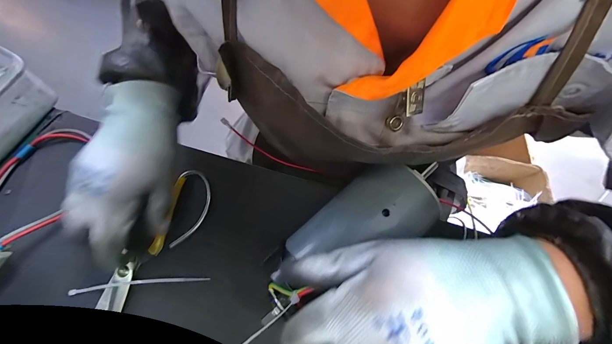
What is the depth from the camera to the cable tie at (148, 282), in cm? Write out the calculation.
Edge pixels: (67, 292), (208, 277)
Real size parallel to the image plane ≈ 14.4 cm
Size in pixels = √((208 − 67)² + (292 − 277)²) = 142 px
Focal length ≈ 270 px
Depth = focal length × real size ÷ size in pixels = 270 × 14.4 ÷ 142 = 27.4 cm
